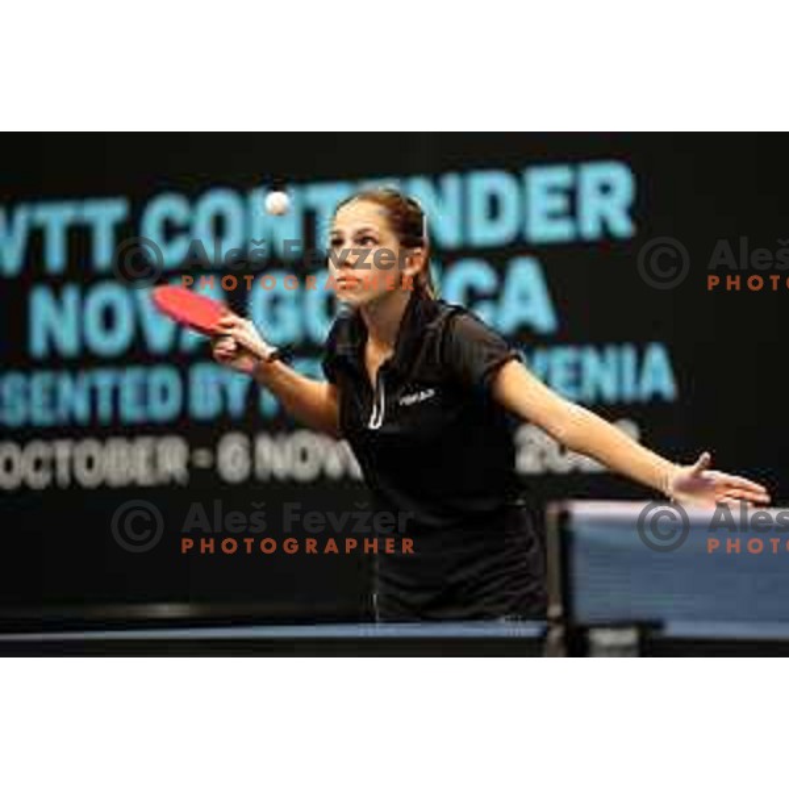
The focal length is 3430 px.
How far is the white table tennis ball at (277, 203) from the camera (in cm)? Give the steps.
Endpoints: (264, 204), (290, 204)
Real size ≈ 8.2 cm
Size in the image = 290 − 264 = 26 px
Distance from the camera = focal length × real size ÷ size in the image = 3430 × 8.2 ÷ 26 = 1081.8 cm
